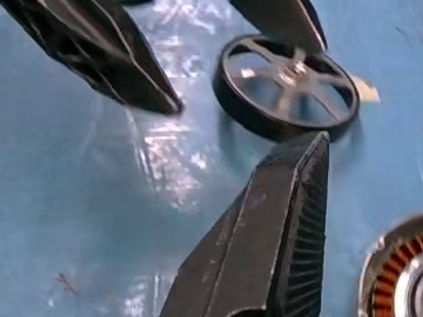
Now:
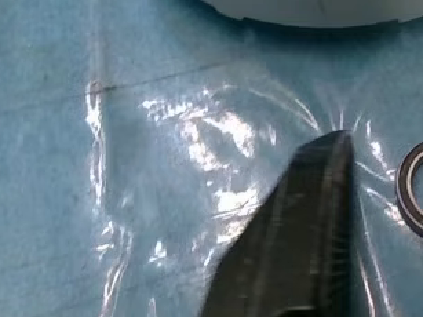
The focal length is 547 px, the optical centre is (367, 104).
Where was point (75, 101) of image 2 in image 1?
out of view
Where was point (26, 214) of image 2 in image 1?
out of view
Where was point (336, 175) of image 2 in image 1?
on the gripper
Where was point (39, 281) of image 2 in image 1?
out of view
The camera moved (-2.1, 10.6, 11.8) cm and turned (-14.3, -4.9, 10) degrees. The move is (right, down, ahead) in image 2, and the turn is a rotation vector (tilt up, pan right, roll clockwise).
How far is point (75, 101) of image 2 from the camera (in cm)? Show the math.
Same point in image 1: out of view, so can't triangulate
Depth by eye ~ 10.4 cm
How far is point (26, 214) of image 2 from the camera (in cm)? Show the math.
Same point in image 1: out of view, so can't triangulate
Depth by eye ~ 9.3 cm
